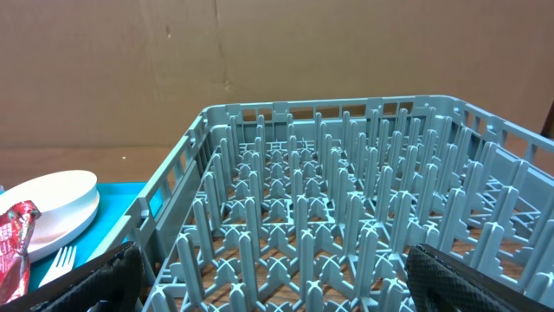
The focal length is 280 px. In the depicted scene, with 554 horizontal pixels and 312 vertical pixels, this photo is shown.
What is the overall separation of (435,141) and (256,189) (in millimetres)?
360

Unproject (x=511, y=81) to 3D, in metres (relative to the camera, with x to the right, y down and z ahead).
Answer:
(0.464, -0.144, 0.544)

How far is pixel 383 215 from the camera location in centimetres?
35.3

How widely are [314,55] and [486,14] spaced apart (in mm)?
313

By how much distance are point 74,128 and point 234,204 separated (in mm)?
500

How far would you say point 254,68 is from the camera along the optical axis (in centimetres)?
56.5

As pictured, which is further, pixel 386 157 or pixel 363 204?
pixel 386 157

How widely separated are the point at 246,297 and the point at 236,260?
47 mm

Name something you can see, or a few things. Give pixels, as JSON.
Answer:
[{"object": "rack", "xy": [347, 191]}]

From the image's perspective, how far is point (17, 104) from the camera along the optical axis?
0.627 metres

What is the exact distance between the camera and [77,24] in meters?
0.549

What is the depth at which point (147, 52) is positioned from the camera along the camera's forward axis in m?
0.563

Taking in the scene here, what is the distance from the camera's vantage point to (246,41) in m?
0.543

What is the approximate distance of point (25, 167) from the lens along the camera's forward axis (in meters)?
0.589

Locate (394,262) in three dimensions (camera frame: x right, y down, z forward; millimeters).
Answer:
(127, 113, 295)

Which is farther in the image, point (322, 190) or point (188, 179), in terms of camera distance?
point (322, 190)

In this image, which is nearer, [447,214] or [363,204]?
[447,214]

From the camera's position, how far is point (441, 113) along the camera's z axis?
0.548 meters
